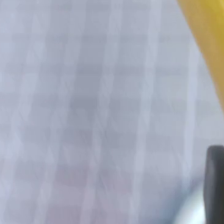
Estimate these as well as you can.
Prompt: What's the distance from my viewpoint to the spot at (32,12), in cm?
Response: 55.1

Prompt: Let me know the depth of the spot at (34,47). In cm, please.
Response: 52.8

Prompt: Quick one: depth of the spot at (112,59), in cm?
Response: 47.5

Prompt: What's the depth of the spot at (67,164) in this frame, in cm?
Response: 43.1

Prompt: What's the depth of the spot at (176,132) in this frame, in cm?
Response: 41.0

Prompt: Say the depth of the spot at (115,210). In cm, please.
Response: 39.3

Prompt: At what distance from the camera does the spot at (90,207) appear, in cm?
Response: 40.2

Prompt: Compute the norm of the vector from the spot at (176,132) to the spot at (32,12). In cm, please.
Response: 28.8

